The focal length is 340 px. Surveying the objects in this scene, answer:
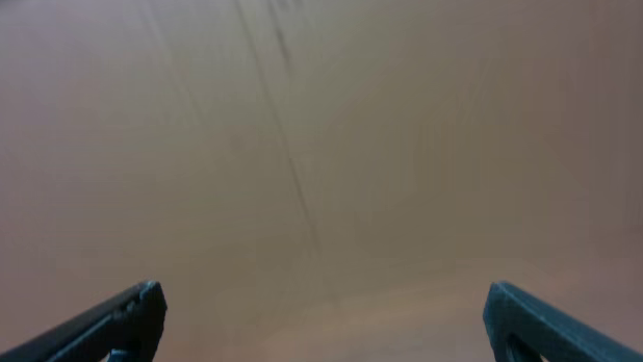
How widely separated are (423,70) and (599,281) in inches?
19.74

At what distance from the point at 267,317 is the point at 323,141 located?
42.8 centimetres

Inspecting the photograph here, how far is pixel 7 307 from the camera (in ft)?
2.509

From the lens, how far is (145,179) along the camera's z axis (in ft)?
2.107

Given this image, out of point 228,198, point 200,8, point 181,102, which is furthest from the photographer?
point 228,198

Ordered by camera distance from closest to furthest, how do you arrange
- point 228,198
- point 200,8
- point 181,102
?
point 200,8
point 181,102
point 228,198

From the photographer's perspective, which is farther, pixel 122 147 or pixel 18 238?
pixel 18 238

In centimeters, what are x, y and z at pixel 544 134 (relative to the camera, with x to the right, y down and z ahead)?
(39.8, -8.3, 59.9)

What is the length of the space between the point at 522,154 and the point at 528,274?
24.9 centimetres

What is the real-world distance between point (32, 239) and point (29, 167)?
0.544 ft

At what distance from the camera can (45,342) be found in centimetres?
6.1

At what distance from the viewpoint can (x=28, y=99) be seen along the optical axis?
1.930 feet

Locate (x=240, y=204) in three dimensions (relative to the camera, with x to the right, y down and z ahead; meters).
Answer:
(-0.158, 0.046, 0.659)

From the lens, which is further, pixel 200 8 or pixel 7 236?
pixel 7 236

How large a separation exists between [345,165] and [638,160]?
53.4 cm

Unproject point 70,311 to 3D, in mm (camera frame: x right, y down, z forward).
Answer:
(-579, 301, 769)

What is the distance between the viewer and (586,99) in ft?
1.884

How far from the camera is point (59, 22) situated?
0.541 meters

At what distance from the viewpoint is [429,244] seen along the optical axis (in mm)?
687

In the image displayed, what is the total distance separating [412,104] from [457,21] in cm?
14.4

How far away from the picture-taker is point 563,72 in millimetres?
559

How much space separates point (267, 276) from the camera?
721 mm
